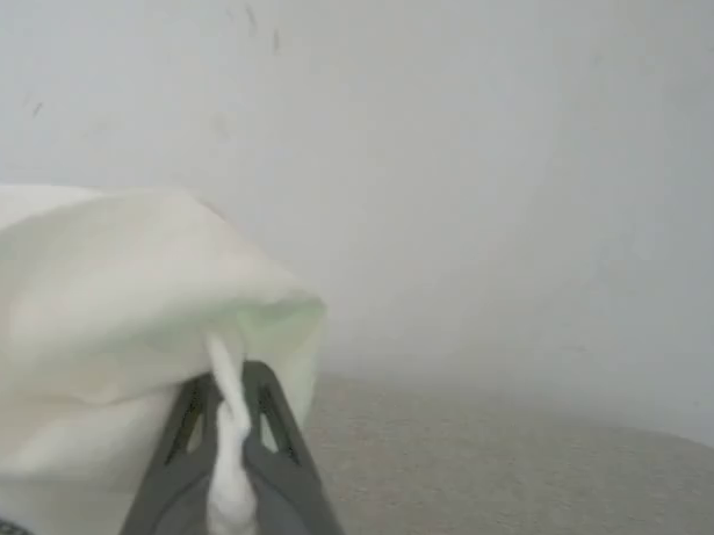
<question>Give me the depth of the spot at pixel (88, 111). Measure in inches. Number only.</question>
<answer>15.6</answer>
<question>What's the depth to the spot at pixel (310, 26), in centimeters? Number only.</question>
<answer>36.6</answer>
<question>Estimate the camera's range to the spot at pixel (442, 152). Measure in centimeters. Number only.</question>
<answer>40.8</answer>
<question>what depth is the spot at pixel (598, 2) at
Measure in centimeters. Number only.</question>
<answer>35.9</answer>
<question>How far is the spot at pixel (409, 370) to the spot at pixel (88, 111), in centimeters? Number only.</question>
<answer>33.6</answer>
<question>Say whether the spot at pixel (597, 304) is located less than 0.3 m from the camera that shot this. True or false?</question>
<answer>False</answer>
